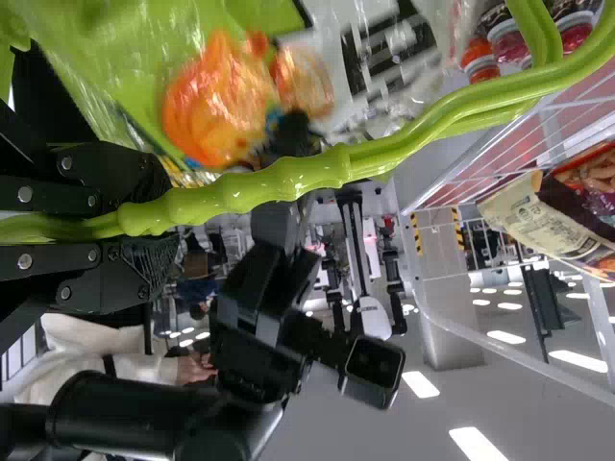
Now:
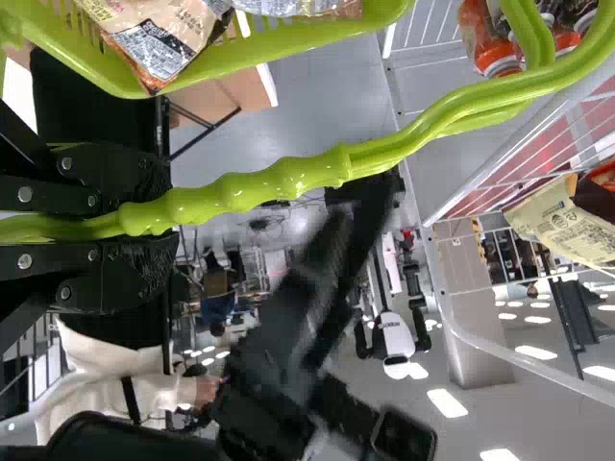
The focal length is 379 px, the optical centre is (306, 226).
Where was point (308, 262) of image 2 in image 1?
moved
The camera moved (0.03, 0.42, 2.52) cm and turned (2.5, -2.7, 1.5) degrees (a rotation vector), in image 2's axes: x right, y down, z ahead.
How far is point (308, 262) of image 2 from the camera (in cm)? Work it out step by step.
Match in image 1: it moved, so can't triangulate
Depth by eye ≈ 20.9 cm
